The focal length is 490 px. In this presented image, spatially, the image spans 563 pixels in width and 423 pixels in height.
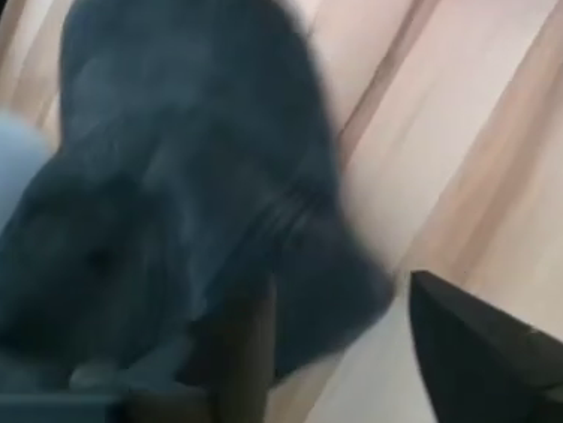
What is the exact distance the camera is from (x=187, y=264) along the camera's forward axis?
17.5 cm

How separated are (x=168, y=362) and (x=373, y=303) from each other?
141mm

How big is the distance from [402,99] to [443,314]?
15.2 centimetres

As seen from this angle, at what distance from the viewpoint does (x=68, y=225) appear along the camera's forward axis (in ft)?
0.689

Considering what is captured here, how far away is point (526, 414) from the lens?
0.200 ft

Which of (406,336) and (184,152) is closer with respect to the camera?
(184,152)

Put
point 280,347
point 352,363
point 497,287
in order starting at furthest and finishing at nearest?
point 352,363 > point 497,287 > point 280,347

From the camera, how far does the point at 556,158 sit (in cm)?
19.3

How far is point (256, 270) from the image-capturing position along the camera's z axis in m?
0.169

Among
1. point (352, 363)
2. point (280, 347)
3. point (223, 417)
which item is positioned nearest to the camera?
point (223, 417)

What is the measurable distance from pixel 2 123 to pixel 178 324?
185 mm

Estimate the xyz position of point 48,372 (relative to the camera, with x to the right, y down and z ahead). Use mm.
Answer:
(-86, 60, 182)

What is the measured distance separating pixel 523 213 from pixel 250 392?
0.162 meters

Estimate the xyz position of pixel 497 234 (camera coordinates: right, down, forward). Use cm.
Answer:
(9.2, 1.0, 20.2)

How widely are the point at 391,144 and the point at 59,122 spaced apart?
0.183m

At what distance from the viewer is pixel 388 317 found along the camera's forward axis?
22.0 cm

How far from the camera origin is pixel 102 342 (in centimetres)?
18.6

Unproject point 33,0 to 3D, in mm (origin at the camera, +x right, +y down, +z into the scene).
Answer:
(-152, -129, 301)

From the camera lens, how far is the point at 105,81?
245mm

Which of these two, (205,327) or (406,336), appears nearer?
(205,327)

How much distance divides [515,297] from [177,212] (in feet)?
0.469

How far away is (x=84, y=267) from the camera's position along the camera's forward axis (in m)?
0.199

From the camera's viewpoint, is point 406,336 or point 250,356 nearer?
point 250,356
